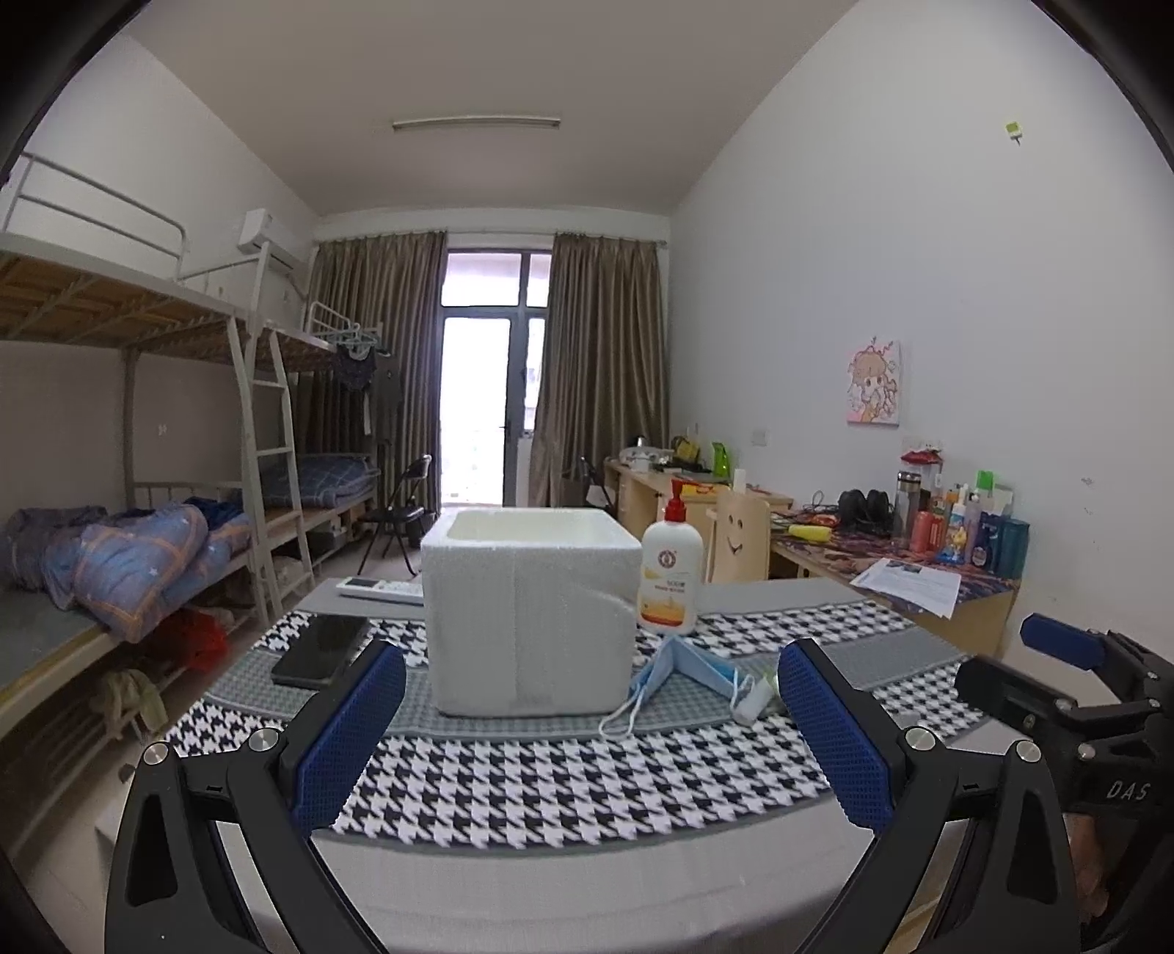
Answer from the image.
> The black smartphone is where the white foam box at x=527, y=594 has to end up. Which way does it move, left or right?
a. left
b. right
a
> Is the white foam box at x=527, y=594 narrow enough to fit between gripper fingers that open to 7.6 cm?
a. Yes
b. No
b
